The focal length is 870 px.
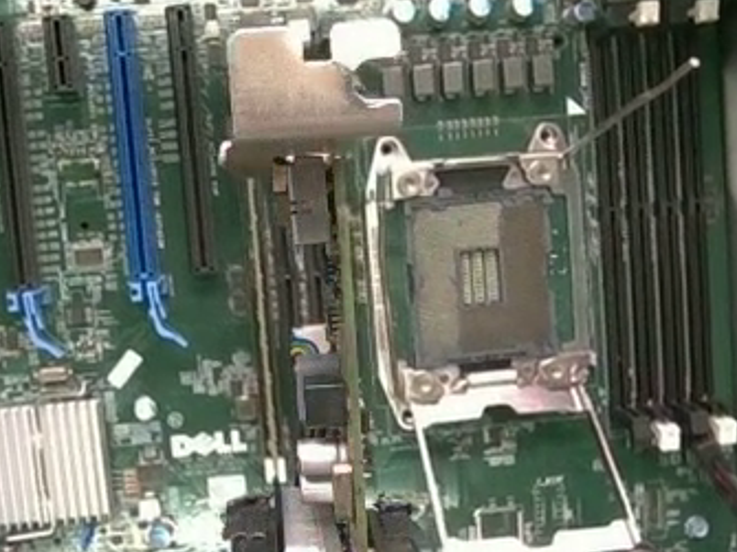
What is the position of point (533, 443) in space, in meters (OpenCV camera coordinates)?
(0.058, 0.060, 0.318)

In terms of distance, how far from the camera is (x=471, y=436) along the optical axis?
314 millimetres

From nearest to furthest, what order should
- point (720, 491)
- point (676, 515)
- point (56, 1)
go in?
point (56, 1) < point (720, 491) < point (676, 515)

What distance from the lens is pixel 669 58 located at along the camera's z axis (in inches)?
12.29

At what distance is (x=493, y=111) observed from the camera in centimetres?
30.7

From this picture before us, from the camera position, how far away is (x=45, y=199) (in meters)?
0.286

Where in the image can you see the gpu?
(313, 308)

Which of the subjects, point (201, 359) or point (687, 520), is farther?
point (687, 520)

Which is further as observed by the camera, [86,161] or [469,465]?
[469,465]

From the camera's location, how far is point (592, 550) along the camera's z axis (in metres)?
0.272

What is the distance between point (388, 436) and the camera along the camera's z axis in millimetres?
310

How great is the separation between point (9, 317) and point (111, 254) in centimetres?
4.1

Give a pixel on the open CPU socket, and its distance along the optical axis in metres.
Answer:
(474, 276), 0.309 metres

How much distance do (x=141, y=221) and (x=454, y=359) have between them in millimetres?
118

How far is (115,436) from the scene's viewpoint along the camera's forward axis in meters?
0.295

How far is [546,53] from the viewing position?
0.308m

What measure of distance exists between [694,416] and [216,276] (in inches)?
6.65

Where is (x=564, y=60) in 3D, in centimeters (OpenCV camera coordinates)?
(6.7, -7.5, 30.9)

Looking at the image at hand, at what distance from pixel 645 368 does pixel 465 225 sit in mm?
82
